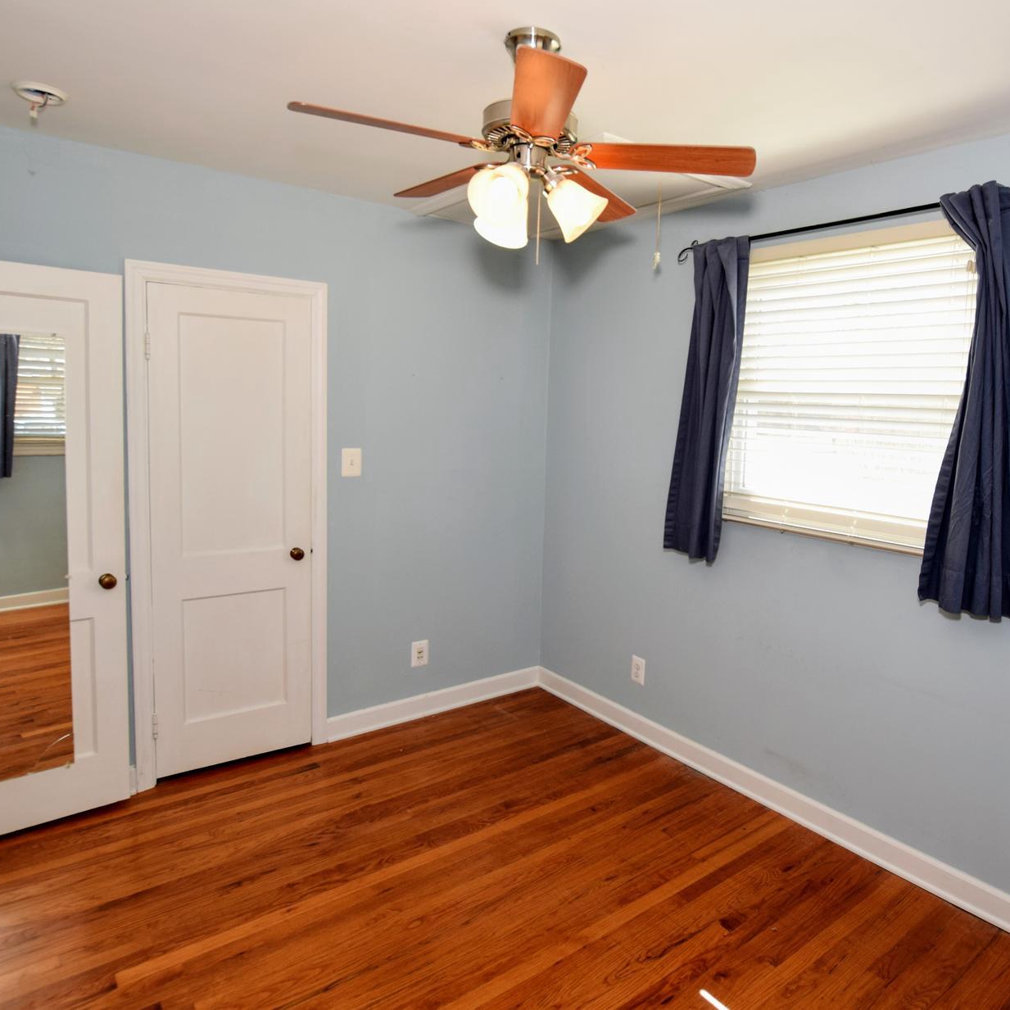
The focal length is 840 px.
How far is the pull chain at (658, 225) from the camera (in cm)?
330.0
